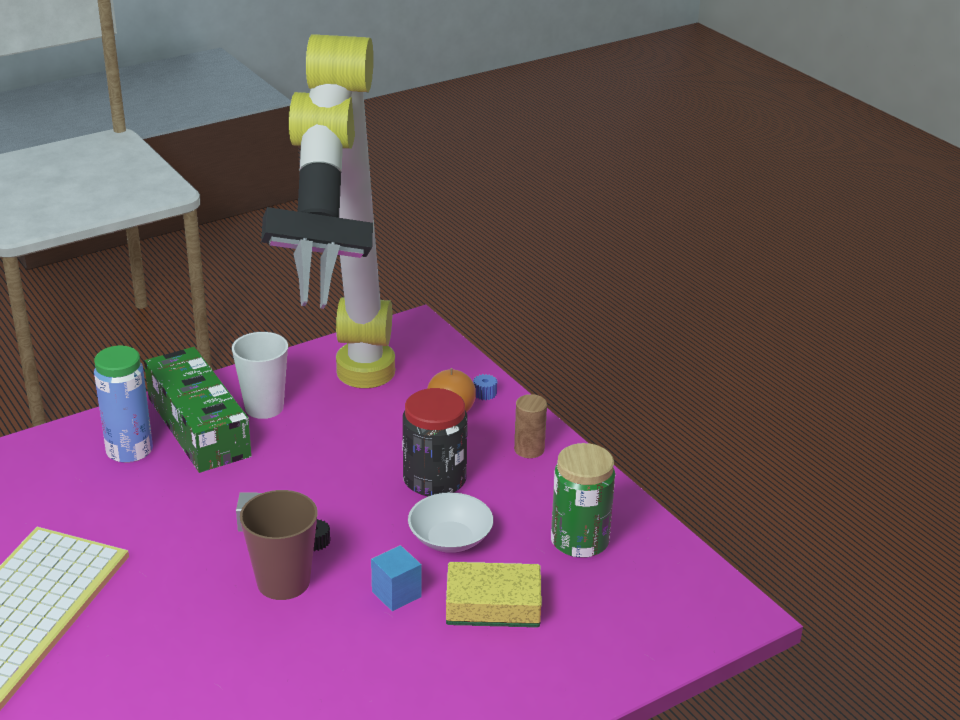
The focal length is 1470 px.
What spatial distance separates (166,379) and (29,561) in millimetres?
345

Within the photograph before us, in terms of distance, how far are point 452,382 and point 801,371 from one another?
5.068 ft

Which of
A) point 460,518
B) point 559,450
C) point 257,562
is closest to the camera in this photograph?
point 257,562

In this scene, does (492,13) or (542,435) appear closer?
(542,435)

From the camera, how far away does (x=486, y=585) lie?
5.688 feet

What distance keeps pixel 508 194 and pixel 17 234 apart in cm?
156.9

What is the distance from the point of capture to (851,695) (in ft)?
8.328

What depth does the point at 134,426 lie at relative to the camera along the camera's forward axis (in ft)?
6.382

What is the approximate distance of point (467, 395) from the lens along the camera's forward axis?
6.724ft

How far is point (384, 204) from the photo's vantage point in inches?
158.86

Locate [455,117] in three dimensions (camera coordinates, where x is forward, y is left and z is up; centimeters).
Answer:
(452.8, 7.5, 74.5)

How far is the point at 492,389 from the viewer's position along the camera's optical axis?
2111 millimetres

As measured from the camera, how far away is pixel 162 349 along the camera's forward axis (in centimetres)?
340.7

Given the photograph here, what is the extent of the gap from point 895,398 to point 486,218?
1.230 metres

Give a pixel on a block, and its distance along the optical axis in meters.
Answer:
(396, 578), 1.724 meters

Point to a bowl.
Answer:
(450,521)

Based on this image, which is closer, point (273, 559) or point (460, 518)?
point (273, 559)

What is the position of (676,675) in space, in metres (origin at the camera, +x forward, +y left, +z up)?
(1.670, -0.222, -0.357)

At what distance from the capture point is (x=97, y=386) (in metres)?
1.920
